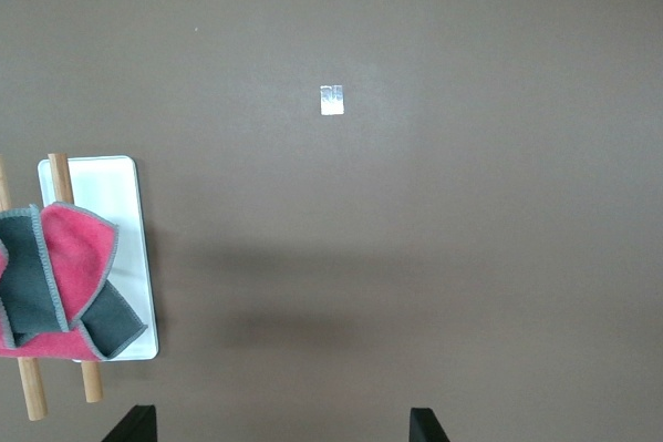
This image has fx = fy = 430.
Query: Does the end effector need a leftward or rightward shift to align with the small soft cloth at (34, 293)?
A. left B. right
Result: A
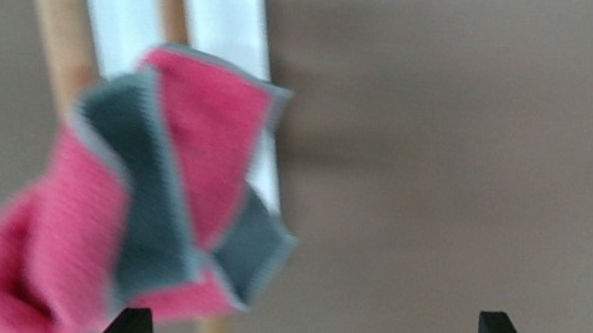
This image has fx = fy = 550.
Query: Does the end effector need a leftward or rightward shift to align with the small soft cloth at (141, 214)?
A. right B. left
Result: B
